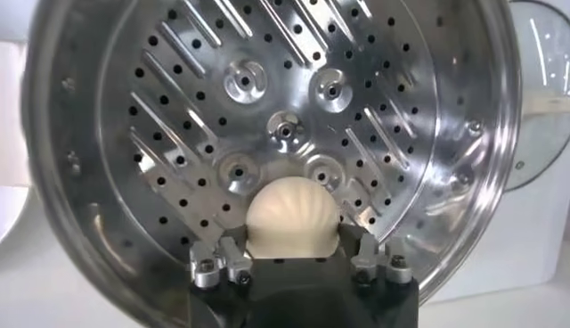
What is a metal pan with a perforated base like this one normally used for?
Steaming food
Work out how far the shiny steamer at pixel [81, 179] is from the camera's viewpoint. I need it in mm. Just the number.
186
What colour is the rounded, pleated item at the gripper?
It is a creamy off-white.
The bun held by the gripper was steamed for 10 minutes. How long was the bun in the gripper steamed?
10 minutes
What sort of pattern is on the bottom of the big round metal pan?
It has many small round holes along with raised slanted ridges and a few round dimples.
